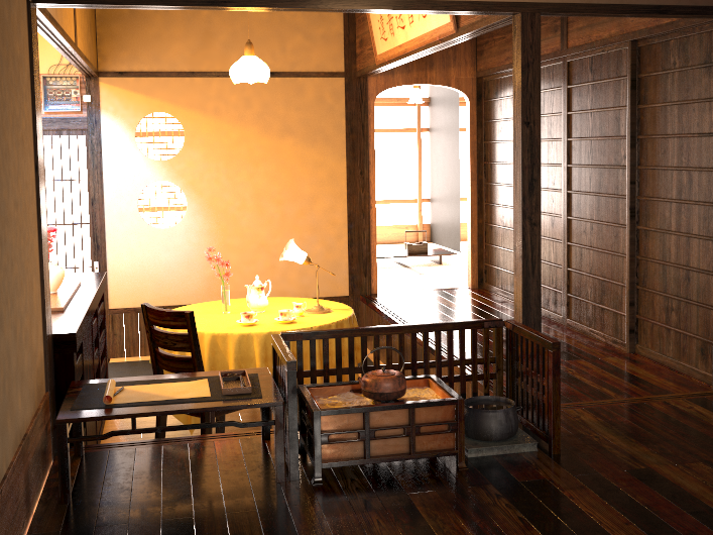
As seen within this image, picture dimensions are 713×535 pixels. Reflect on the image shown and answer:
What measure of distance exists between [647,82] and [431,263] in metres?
5.17

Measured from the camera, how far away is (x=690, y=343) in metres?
5.21

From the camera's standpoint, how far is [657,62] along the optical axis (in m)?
5.37

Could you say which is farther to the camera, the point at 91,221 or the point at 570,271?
the point at 91,221

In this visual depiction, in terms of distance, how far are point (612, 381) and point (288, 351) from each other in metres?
2.22

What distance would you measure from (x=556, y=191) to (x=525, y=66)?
2.54 meters

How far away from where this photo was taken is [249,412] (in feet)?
20.4

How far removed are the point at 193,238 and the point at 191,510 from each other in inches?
186

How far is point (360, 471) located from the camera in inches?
150

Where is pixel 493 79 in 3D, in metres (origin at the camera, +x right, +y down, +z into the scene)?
(1.24, -1.71, 8.02)

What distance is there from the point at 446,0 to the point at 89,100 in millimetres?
4326

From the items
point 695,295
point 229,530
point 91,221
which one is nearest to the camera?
point 229,530

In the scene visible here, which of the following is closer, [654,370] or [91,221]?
[654,370]

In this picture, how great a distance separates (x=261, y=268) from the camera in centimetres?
811

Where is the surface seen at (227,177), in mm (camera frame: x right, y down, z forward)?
(-1148, -805, 7947)

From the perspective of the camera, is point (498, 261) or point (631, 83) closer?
point (631, 83)

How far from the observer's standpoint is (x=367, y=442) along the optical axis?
370 cm

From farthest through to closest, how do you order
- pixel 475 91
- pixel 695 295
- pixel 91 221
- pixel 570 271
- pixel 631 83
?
pixel 475 91
pixel 91 221
pixel 570 271
pixel 631 83
pixel 695 295

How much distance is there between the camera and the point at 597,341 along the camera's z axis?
616 cm

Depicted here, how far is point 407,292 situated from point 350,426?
15.7 ft

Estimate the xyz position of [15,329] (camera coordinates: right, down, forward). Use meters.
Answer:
(-1.23, 0.22, 3.26)

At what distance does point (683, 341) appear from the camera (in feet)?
17.3

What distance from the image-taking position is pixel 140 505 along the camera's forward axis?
3.50 m
